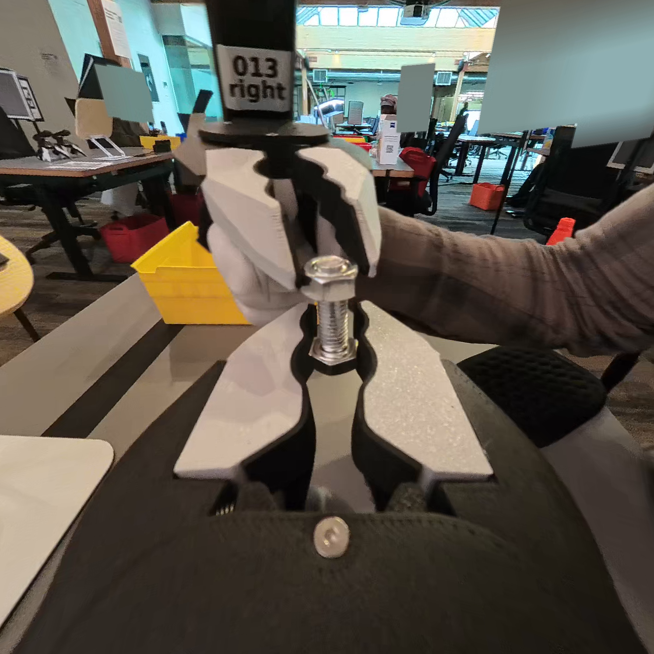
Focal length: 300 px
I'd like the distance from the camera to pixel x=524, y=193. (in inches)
153.3 inches
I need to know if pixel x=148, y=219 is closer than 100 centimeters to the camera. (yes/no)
no
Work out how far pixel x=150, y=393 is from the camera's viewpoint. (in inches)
14.0 inches
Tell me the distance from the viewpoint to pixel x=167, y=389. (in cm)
36.1 centimeters
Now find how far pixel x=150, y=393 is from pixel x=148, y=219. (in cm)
276.2 centimeters
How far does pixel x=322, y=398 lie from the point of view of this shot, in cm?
35.1 centimeters
